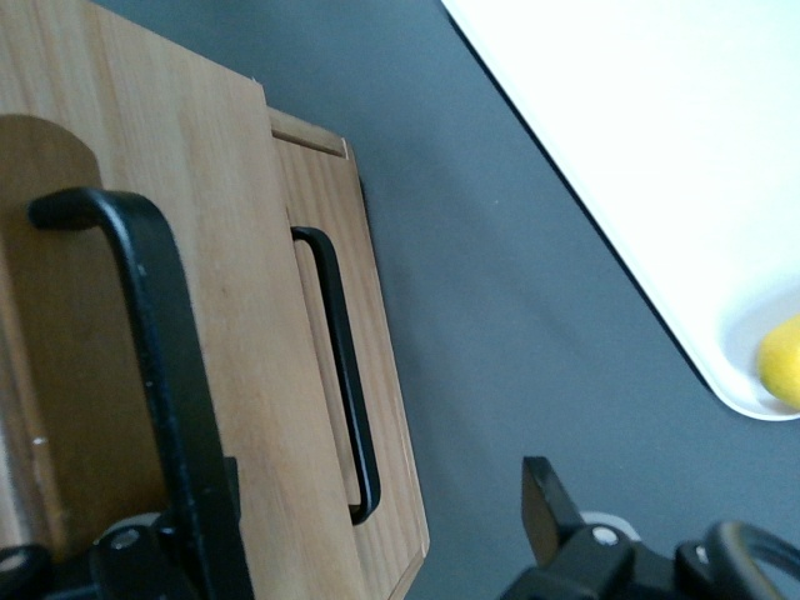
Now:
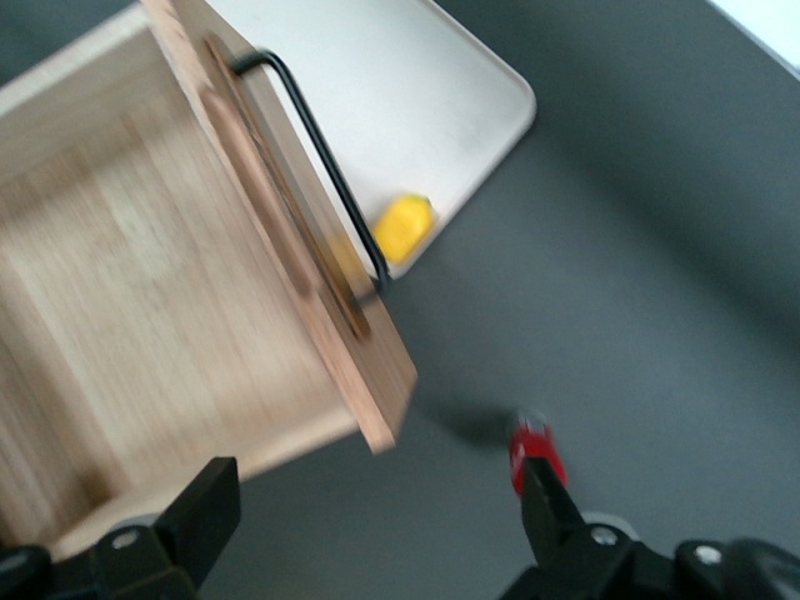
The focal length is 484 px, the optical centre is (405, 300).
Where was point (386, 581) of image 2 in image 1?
out of view
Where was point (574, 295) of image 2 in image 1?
out of view
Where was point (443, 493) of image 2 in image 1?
out of view
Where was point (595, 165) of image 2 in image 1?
out of view
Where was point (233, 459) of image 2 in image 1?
on the gripper
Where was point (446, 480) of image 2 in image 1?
out of view
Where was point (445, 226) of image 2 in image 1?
out of view
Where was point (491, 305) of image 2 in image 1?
out of view
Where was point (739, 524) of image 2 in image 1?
out of view
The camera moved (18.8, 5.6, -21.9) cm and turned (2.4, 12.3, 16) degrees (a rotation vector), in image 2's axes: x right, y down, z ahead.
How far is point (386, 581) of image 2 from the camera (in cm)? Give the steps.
In image 1: out of view, so can't triangulate
Depth ≈ 63.2 cm
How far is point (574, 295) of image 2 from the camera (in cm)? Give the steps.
In image 1: out of view, so can't triangulate
Depth ≈ 54.2 cm
